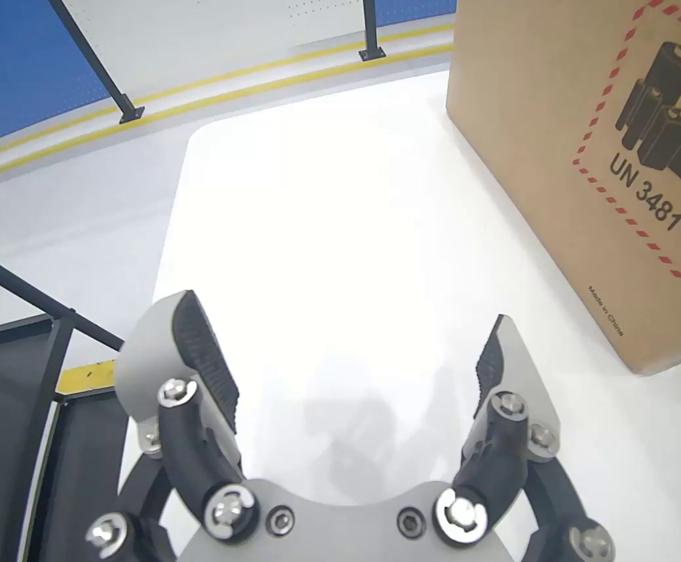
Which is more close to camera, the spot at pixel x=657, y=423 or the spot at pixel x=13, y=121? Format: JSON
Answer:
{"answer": "spot at pixel x=657, y=423"}
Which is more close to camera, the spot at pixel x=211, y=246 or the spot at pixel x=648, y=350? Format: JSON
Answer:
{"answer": "spot at pixel x=648, y=350"}
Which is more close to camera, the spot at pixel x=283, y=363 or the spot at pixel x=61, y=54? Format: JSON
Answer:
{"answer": "spot at pixel x=283, y=363"}
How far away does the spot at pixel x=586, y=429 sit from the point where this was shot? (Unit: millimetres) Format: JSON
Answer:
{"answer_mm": 157}
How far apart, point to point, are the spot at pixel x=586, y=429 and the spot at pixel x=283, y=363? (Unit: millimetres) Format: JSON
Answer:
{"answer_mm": 181}
